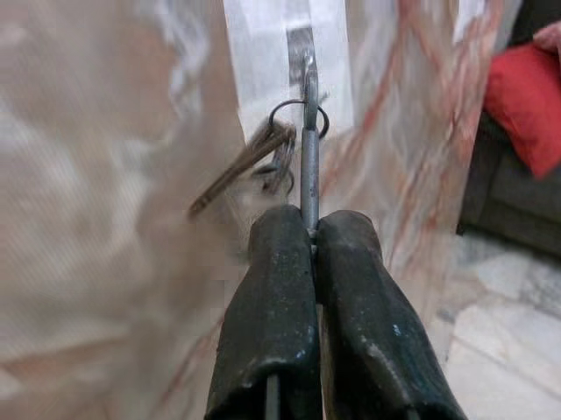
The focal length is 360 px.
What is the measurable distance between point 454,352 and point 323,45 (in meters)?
1.020

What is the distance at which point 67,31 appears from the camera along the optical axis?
0.318ft

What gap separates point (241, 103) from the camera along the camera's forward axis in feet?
0.503

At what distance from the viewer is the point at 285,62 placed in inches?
6.57

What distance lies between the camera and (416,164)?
36.7 cm

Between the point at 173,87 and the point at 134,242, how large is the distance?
0.193 ft

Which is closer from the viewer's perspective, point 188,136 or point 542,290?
point 188,136

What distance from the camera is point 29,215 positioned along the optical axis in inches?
4.01

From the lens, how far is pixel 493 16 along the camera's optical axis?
440 millimetres

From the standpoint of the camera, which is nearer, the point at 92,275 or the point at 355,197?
the point at 92,275

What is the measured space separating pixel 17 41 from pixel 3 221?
4.8cm

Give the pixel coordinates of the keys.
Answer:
[262,157]

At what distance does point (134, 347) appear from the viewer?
14.5cm

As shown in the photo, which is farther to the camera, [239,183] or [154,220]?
[239,183]

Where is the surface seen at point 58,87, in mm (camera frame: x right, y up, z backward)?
(-63, 35, -99)

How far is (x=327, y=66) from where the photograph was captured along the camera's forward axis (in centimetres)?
19.4

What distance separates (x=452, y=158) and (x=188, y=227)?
0.443 metres

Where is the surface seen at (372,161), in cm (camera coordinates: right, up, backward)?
(7.1, 3.9, -27.6)
